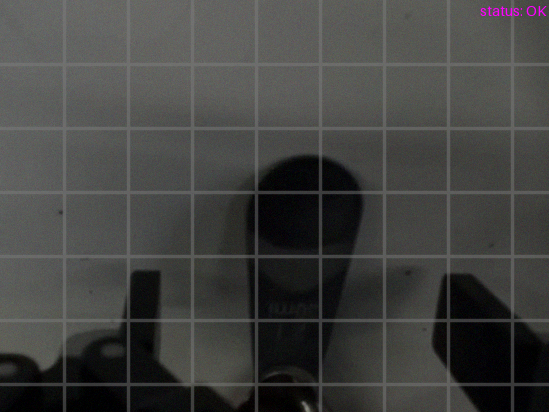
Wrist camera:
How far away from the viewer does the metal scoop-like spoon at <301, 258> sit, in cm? 16.6 centimetres.
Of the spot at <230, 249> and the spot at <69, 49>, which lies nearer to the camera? The spot at <69, 49>.
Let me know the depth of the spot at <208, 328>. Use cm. 18.2 centimetres.
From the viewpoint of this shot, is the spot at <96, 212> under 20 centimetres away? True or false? True.
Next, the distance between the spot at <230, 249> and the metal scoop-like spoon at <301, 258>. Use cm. 1.9 centimetres.
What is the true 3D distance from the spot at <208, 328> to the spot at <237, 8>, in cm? 9.0 centimetres.
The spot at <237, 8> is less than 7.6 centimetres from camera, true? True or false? False.
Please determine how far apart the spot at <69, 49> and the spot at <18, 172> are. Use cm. 3.3 centimetres.
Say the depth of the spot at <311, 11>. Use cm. 13.8 centimetres.
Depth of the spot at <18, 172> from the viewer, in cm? 14.7 centimetres.
